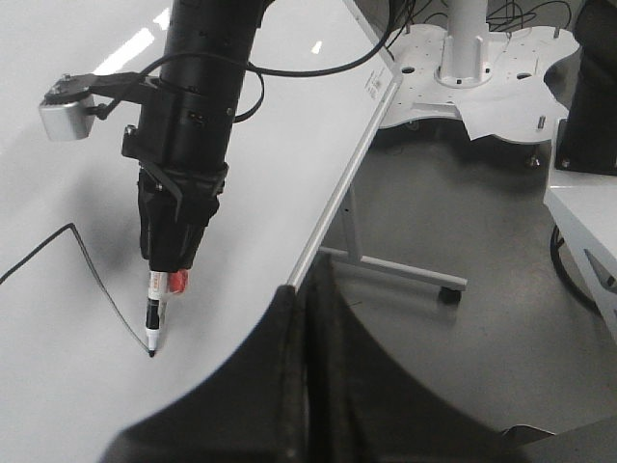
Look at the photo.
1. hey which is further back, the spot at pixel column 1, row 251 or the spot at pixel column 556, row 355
spot at pixel column 556, row 355
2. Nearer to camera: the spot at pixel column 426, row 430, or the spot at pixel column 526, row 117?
spot at pixel column 426, row 430
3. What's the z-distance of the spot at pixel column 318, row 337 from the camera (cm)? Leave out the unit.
9.8
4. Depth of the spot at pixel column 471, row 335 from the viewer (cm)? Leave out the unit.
125.1
